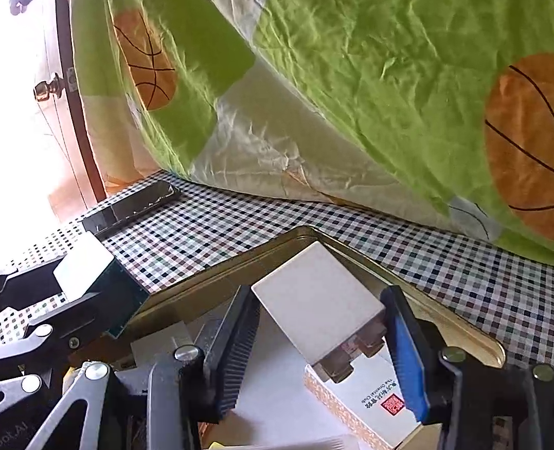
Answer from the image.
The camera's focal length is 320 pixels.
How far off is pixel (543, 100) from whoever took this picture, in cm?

Measured from the camera, pixel (543, 100) is 15.8 cm away.

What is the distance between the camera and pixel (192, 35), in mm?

The depth of pixel (192, 35) is 334 mm.

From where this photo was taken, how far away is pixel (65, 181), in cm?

Pixel (65, 181) is at a depth of 77.1 cm.

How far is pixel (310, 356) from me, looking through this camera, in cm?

Relative to the camera, pixel (310, 356) sits at a depth of 9.1 cm.

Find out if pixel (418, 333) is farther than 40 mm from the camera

Yes.

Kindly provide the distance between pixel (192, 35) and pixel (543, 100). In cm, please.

Going straight from pixel (192, 35) to pixel (543, 100) covers 38.1 cm.

